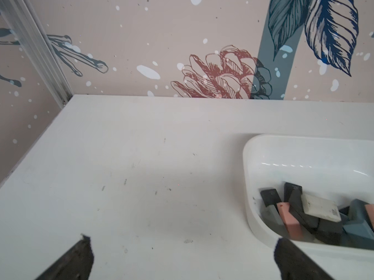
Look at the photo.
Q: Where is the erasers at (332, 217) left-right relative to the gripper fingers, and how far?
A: 20.1 cm right
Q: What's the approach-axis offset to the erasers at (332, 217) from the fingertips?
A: 11.3 cm
